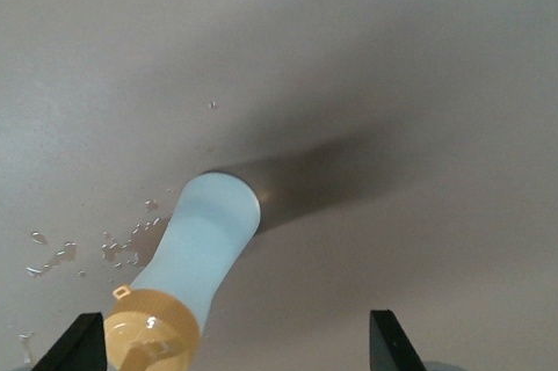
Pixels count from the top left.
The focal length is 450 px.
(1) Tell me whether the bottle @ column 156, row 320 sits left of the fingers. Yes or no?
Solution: yes
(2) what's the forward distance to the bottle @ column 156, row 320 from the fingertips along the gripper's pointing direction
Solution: 7 centimetres
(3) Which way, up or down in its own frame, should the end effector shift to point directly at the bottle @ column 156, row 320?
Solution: down
